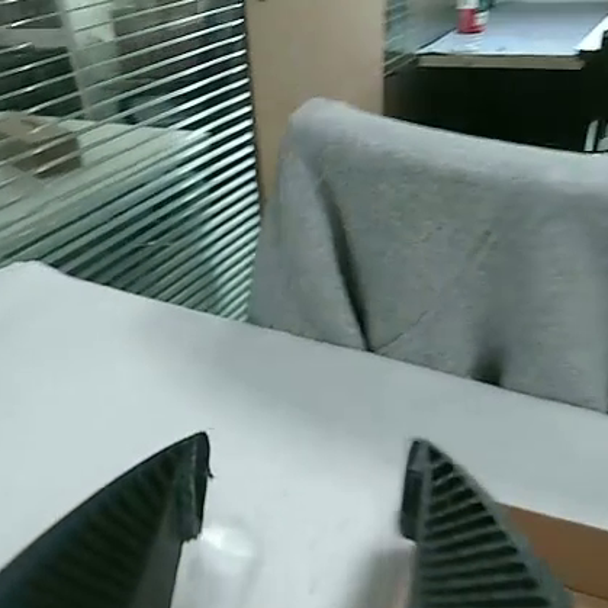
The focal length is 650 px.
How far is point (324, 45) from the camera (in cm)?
106.5
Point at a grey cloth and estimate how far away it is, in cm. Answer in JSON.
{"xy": [505, 261], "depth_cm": 44.3}
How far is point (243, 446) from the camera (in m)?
0.48
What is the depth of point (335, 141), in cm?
47.3
